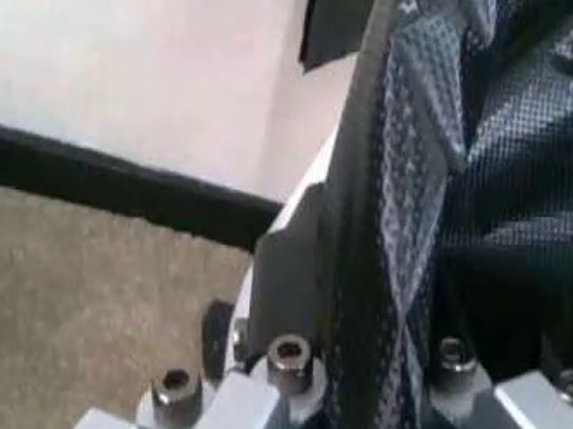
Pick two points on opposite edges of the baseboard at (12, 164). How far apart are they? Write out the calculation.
Physical size ≈ 4.8 cm
Edge pixels: (6, 187), (21, 132)
Apparent size = √((21 - 6)² + (187 - 132)²) = 57 px
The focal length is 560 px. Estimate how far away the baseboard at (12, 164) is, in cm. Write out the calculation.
Depth = focal length · physical size / apparent size = 560 · 4.8 / 57 = 47.2 cm
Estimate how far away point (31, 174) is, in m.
0.483
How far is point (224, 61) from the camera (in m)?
0.421
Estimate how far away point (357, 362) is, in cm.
8.7
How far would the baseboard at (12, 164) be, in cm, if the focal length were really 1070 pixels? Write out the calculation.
Depth = focal length · physical size / apparent size = 1070 · 4.8 / 57 = 90.1 cm
